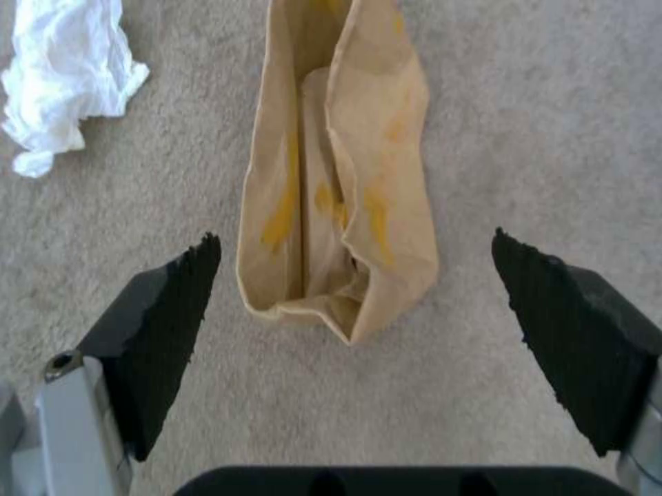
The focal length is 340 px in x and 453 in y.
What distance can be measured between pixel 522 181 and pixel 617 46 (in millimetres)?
118

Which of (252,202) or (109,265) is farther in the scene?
(109,265)

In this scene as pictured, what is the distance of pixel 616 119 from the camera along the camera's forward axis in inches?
10.00

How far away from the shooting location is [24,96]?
22.3cm

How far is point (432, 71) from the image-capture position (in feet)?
0.84

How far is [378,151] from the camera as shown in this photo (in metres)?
0.22

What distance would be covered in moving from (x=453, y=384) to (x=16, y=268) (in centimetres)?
30.7

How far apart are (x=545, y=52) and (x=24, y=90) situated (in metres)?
0.38

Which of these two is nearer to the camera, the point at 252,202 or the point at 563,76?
the point at 252,202

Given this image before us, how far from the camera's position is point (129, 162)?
0.24 m

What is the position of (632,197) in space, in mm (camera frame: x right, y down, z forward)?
(221, -26, 245)

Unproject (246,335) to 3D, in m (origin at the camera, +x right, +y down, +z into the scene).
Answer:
(-0.059, 0.046, 0.227)

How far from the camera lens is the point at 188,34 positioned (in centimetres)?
25.8

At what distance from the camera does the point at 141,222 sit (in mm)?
237

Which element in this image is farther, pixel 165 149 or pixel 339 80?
pixel 165 149

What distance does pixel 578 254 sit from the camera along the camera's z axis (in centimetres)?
23.9

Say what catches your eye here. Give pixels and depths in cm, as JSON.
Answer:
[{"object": "paper bag", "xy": [338, 172], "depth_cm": 21.4}]

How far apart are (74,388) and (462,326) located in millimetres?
218
